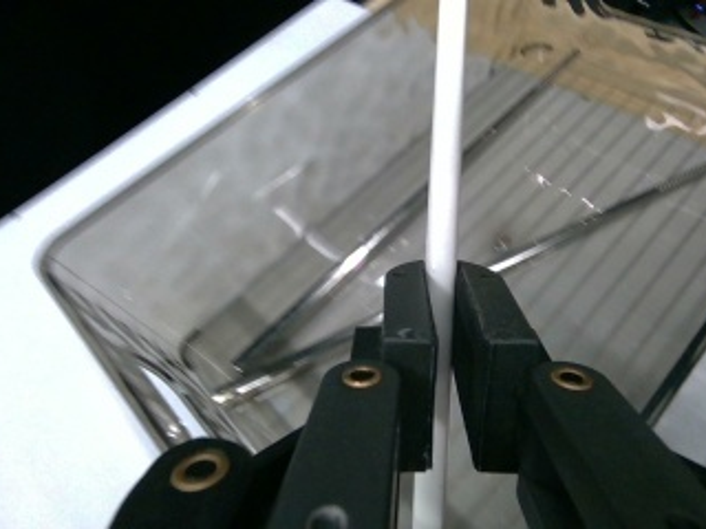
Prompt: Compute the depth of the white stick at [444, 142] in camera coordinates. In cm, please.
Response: 9.8 cm

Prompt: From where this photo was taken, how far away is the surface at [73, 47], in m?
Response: 0.346 m

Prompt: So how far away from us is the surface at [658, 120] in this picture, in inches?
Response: 8.6 in

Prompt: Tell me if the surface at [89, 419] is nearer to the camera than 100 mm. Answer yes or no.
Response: no

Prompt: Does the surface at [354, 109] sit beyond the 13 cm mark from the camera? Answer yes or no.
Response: yes

